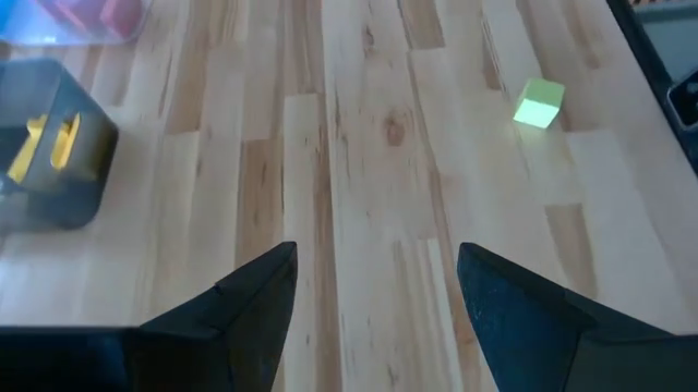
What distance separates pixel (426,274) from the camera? 11.2 inches.
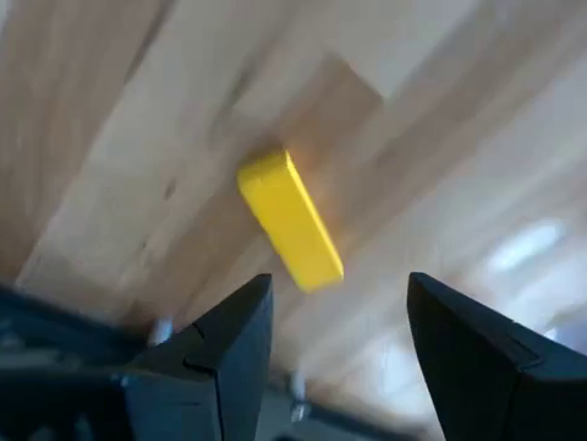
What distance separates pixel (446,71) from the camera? 6.5 inches.
